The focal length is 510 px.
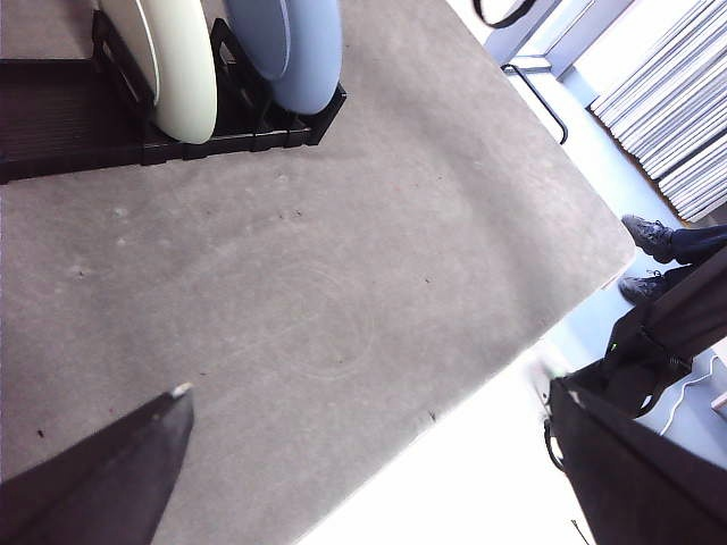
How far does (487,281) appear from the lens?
0.65 m

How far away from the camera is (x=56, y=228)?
1.331ft

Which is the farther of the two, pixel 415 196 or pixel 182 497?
pixel 415 196

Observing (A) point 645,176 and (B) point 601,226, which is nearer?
(B) point 601,226

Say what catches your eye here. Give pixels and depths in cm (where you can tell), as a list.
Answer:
- grey bench (340, 284): 52.2 cm
- pale floor (590, 330)

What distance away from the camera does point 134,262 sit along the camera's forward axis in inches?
16.69

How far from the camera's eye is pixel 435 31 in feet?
3.07

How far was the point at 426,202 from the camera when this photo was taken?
669 mm

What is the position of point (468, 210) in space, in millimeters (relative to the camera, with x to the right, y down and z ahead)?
(132, -86, 707)

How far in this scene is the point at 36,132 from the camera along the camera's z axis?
0.43 m

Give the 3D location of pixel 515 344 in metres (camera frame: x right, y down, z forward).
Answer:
(0.170, 0.085, 0.616)

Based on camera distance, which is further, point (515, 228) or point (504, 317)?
point (515, 228)

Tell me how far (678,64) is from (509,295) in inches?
118.95

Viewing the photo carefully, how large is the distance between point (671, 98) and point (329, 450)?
3.37 metres

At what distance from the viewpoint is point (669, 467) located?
0.08m

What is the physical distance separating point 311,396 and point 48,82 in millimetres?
364

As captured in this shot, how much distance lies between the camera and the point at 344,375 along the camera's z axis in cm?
47.0

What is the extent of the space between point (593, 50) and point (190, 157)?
3404mm
